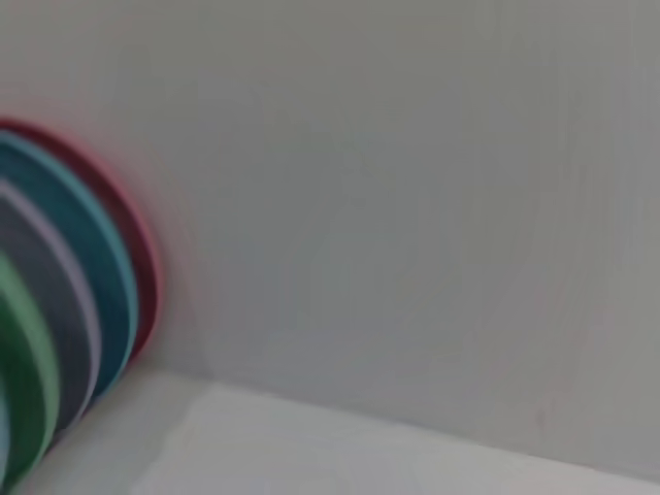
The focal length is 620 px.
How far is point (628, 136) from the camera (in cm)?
29.7
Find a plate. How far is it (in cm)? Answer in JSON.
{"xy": [28, 167], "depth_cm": 33.7}
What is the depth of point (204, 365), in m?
0.449
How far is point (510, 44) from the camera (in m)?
0.299
